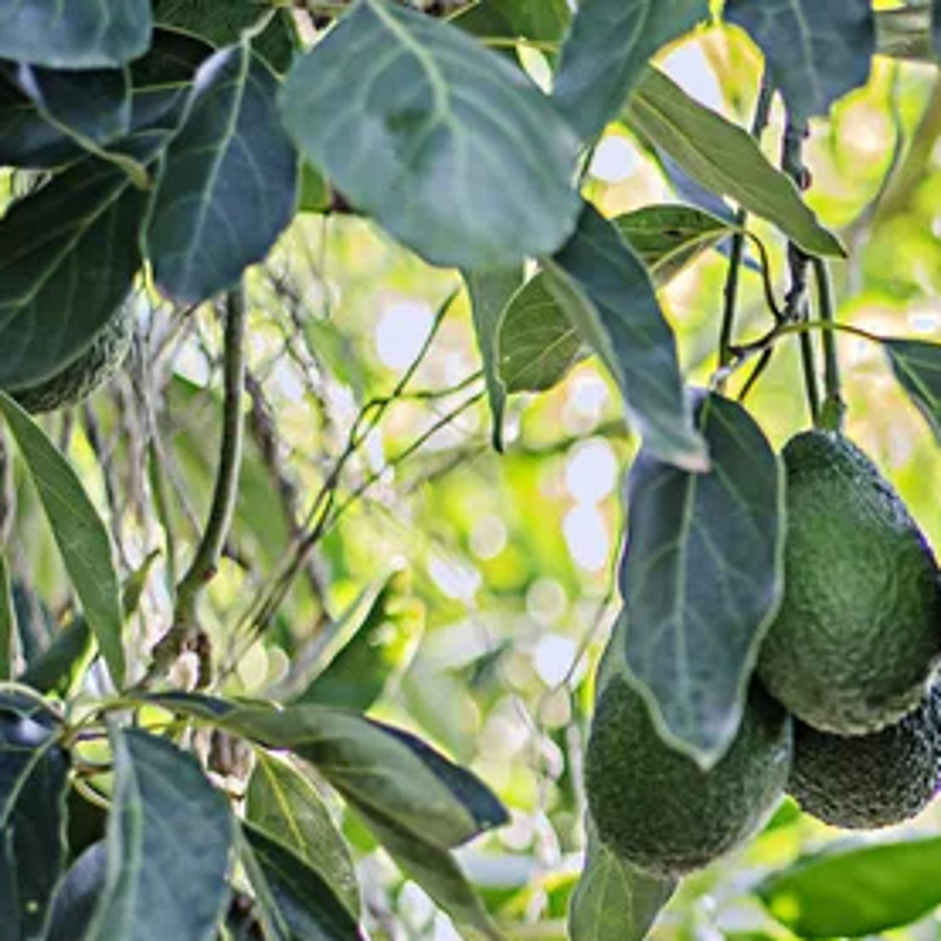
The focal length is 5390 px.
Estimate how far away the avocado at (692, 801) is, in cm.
161.1
